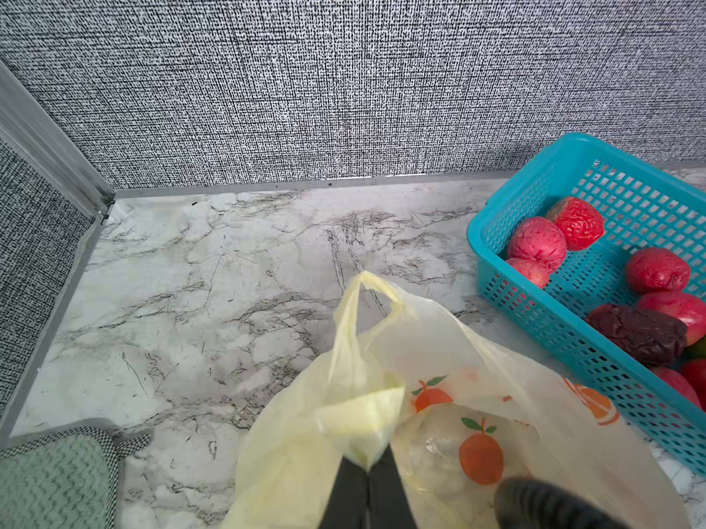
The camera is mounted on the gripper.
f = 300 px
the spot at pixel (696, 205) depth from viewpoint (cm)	33.7
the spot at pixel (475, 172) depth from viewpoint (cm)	50.3
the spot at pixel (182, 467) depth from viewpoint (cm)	28.6
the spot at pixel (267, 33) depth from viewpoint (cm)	35.6
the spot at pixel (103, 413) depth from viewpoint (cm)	31.0
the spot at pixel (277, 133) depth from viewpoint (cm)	45.0
